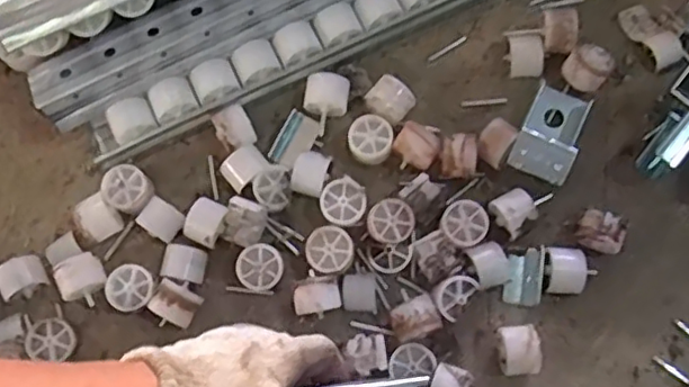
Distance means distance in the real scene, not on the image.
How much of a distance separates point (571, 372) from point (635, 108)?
8.63 inches

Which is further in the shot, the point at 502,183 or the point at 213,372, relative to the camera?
the point at 502,183

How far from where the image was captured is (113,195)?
1.732ft

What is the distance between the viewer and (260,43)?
1.779 ft

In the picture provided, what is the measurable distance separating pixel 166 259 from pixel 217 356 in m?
0.15

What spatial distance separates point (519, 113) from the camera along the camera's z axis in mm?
558

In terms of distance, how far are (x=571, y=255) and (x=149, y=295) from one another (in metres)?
0.32

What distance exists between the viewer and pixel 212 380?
0.39 meters

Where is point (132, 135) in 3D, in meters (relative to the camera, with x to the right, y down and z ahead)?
(-0.164, -0.045, 0.526)

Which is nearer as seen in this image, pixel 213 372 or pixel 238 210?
pixel 213 372

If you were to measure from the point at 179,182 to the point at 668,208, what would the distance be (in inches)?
15.44

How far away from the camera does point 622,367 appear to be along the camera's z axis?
0.51 meters

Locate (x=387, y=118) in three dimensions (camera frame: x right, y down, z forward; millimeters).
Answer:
(34, -59, 535)

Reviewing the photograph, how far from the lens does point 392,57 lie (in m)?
0.58

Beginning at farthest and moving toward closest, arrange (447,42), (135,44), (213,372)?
(447,42), (135,44), (213,372)

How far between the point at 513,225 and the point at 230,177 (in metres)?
0.22

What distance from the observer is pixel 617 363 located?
20.25 inches

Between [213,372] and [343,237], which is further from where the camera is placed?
[343,237]

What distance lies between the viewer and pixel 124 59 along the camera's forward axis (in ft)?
1.68

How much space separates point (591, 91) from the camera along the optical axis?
0.55m

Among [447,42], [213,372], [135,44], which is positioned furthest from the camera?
[447,42]

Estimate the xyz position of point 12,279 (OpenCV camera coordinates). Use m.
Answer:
(-0.252, 0.066, 0.518)

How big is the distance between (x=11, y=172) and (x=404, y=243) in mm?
329
